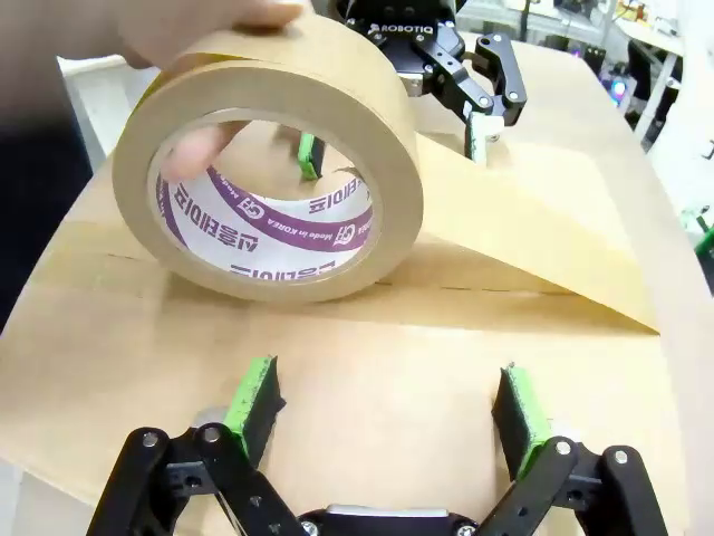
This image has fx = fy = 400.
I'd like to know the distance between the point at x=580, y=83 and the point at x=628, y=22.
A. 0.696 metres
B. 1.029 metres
B
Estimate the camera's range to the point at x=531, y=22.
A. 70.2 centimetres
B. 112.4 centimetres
B
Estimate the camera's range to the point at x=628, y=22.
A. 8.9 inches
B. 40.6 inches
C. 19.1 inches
B
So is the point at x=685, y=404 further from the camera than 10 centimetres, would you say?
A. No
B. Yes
B
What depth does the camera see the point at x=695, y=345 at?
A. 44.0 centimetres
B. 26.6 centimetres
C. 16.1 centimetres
B
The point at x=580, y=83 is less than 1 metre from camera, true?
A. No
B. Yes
B
